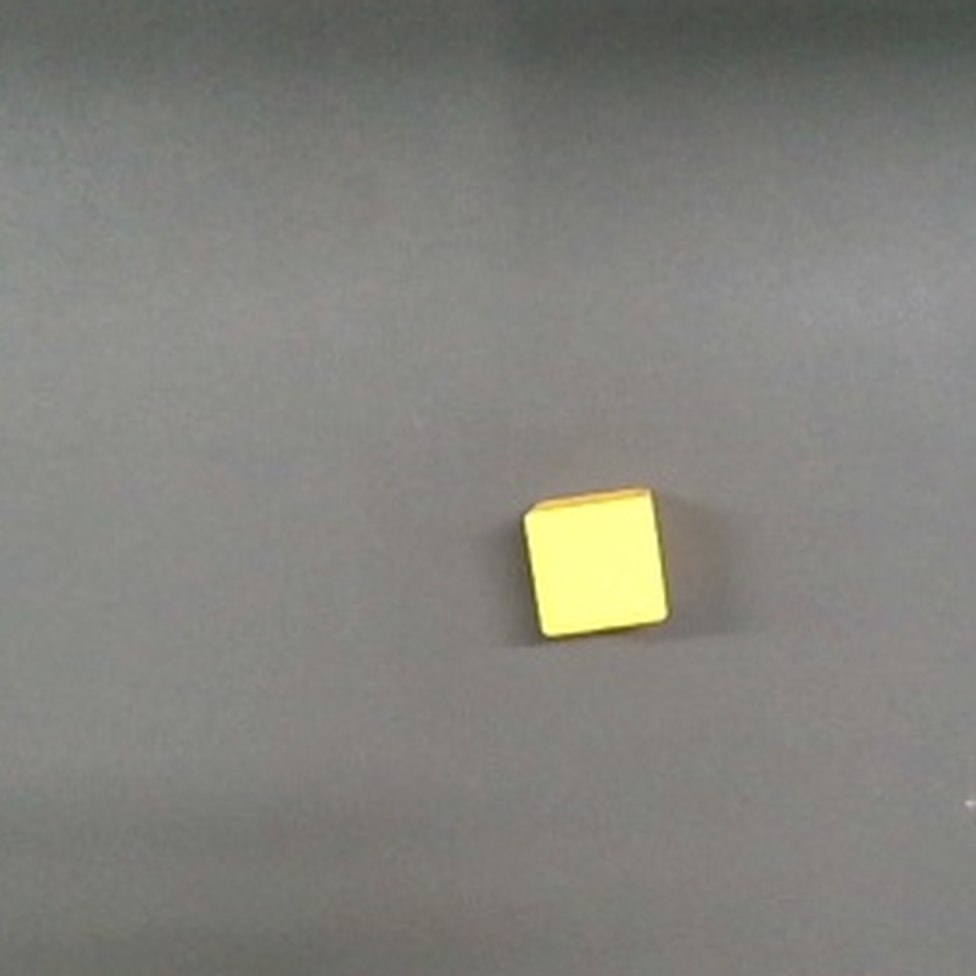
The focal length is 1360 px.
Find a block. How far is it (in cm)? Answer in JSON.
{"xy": [596, 564], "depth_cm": 53.5}
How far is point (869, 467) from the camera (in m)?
0.573
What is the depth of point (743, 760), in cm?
60.1
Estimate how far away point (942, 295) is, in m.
0.558
